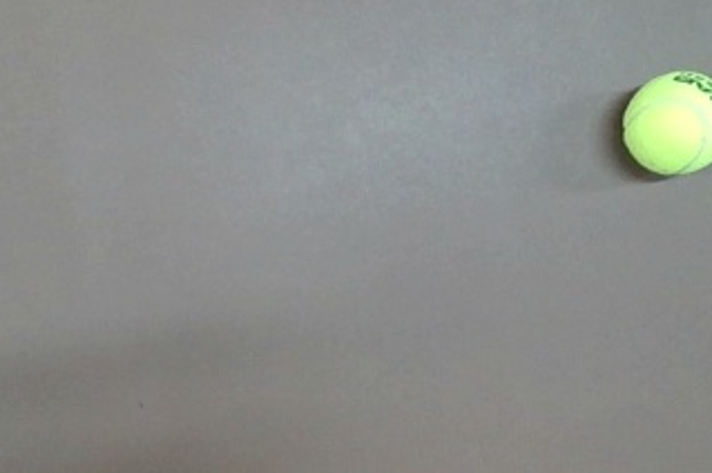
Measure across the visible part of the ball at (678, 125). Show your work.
Physical size ≈ 6.4 cm
Edge pixels: (678, 72), (678, 172)
Size in pixels = 172 − 72 = 100 px
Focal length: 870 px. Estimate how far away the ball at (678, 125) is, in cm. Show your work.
Depth = focal length × physical size / size in pixels = 870 × 6.4 / 100 = 55.7 cm
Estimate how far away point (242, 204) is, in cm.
60.9
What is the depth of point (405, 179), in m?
0.607
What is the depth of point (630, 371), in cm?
62.7
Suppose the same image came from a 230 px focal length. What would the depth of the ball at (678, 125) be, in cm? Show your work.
Depth = focal length × physical size / size in pixels = 230 × 6.4 / 100 = 14.7 cm
